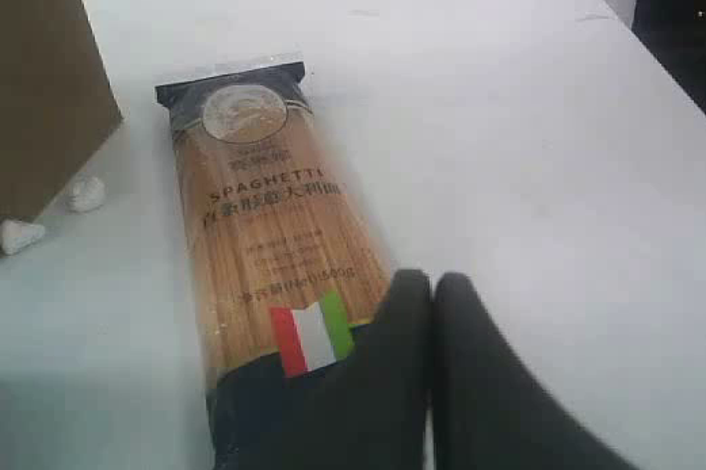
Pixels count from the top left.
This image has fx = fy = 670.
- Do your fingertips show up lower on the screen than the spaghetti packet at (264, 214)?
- Yes.
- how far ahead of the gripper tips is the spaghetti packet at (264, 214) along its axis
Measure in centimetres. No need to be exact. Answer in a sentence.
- Looking down the gripper's axis, the fingertips are behind the spaghetti packet at (264, 214) by 21 cm.
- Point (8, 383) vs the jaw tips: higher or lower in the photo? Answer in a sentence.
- Point (8, 383) is lower in the photo.
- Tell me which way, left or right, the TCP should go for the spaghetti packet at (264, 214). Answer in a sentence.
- To line up with the spaghetti packet at (264, 214), the gripper must shift left.
